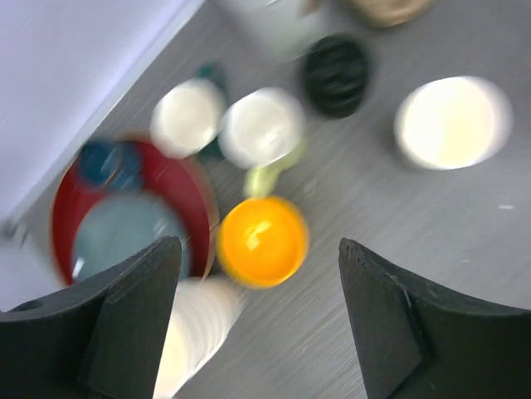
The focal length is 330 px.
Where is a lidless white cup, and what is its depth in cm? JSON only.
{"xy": [454, 122], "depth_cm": 31.1}
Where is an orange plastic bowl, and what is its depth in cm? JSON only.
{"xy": [264, 237], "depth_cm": 44.5}
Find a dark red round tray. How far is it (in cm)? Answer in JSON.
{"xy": [179, 180], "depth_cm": 50.1}
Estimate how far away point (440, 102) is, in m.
0.314
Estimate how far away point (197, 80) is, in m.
0.397
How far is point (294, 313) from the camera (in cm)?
45.7
